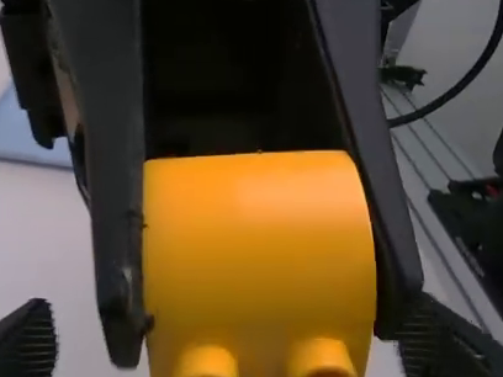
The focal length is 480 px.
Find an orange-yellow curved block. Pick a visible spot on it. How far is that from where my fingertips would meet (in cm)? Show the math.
Where the fingertips would meet: pixel (228, 322), depth ≈ 9.5 cm
Orange-yellow curved block: pixel (258, 242), depth ≈ 6.4 cm
Ahead = object depth - fingertip depth = 6.4 - 9.5 = -3.1 cm
Right of the fingertips ≈ 0.4 cm
Down from the fingertips ≈ -2.2 cm
Distance = sqrt(ahead^2 + right^2 + down^2) = sqrt((-3.1)^2 + 0.4^2 + (-2.2)^2) = 3.8 cm
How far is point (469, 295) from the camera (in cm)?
44.0
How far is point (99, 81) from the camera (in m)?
0.078
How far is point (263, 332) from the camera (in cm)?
6.5
